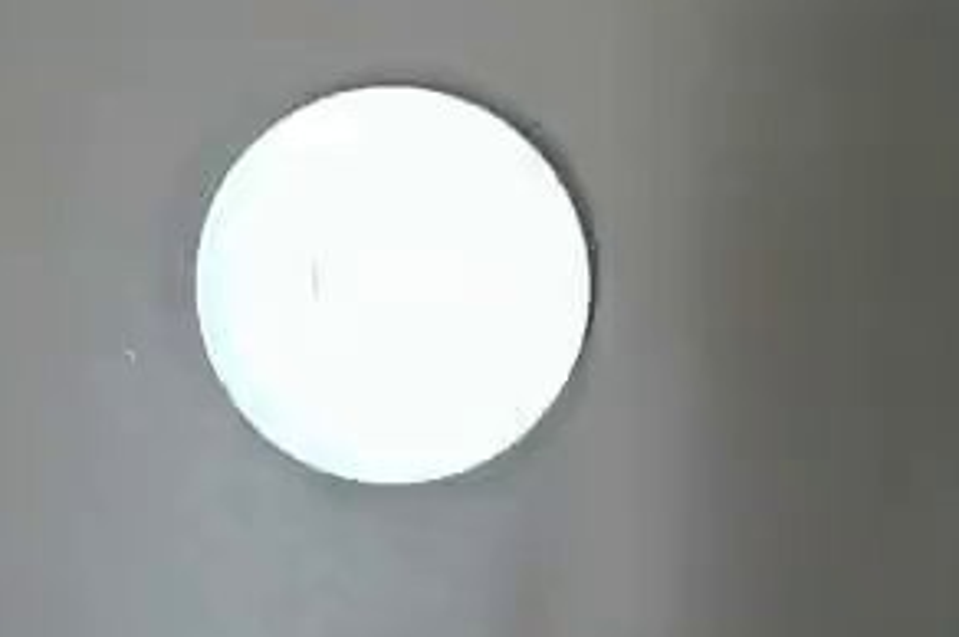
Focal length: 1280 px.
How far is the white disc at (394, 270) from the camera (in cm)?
60.3
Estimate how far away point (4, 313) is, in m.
0.625
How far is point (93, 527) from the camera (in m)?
0.636
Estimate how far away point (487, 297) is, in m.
0.609
